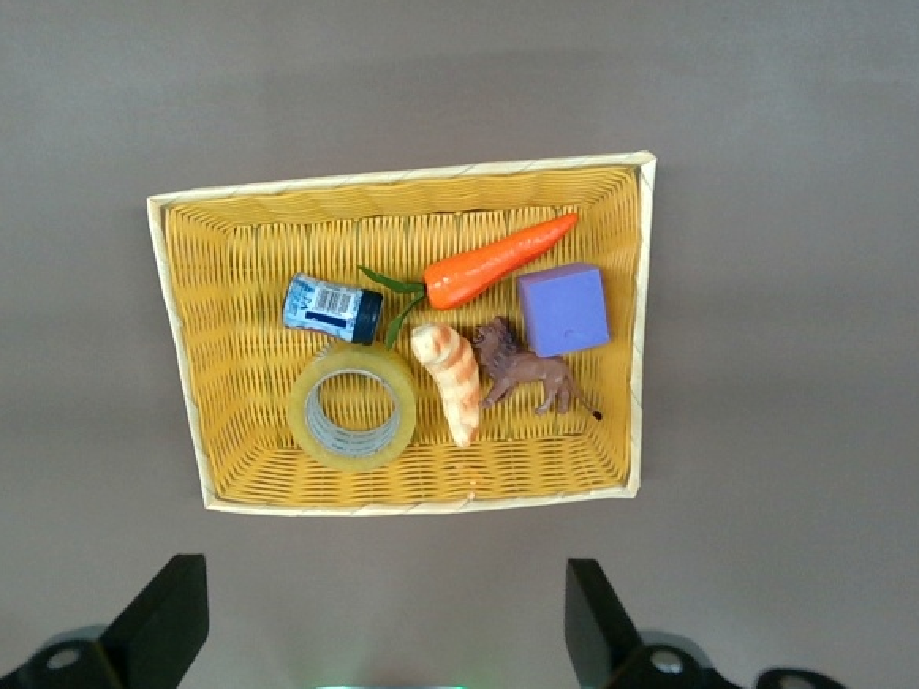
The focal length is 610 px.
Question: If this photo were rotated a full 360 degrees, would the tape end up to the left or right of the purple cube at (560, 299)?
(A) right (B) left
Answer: (B) left

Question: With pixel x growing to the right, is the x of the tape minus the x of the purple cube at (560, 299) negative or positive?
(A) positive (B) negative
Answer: (B) negative

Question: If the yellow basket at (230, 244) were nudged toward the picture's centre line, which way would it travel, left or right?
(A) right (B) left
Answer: (A) right

